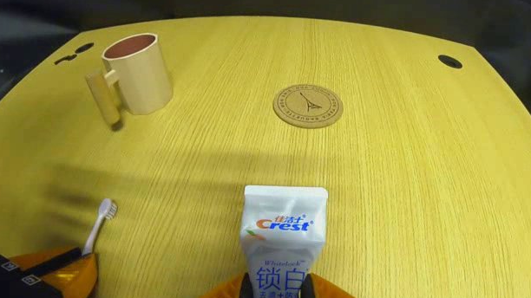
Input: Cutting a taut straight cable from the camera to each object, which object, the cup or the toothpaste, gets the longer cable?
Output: the cup
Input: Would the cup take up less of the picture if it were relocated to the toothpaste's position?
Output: no
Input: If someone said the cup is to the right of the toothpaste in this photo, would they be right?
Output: no
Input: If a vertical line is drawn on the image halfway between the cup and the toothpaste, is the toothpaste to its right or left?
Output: right
